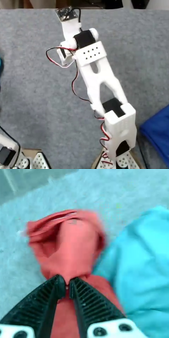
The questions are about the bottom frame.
Q1. camera to the surface at (142, 242) distance pls
A1. 20.5 cm from the camera.

Q2. between the turquoise shirt at pixel (147, 271) and the surface at (32, 327) which is further from camera
A2. The turquoise shirt at pixel (147, 271).

Q3. Please tell me the depth of the surface at (123, 220) as seen from the camera.
A3. It's roughly 26.7 cm from the lens.

Q4. How far apart are the surface at (123, 220) and the surface at (101, 217) in real space, point to point?
A4. It's about 3.5 cm.

Q5. Find the distance between the surface at (14, 276) and the camera.
A5. Roughly 24.2 cm.

Q6. Estimate how far from the lens the surface at (20, 213) is.
A6. Around 25.7 cm.

Q7. Which of these two is further from the camera: the surface at (144, 293), the surface at (101, 217)?
A7. I'd go with the surface at (101, 217).

